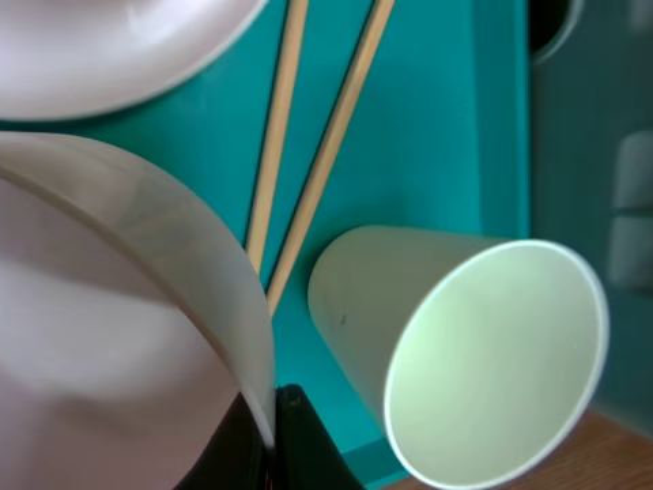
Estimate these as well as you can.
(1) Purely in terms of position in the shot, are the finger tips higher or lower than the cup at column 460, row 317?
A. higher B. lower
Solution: B. lower
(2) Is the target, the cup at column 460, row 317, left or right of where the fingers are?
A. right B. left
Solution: A. right
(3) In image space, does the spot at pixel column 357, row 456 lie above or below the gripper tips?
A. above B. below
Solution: B. below
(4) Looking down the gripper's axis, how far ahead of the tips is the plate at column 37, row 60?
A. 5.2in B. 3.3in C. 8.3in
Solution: B. 3.3in
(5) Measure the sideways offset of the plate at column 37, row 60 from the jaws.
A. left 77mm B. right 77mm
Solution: A. left 77mm
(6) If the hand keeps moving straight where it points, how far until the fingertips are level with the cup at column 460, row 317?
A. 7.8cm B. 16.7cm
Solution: A. 7.8cm
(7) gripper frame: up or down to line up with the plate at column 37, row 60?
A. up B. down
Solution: A. up
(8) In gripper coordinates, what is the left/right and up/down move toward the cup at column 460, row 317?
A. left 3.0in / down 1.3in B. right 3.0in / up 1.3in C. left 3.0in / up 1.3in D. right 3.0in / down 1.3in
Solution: D. right 3.0in / down 1.3in
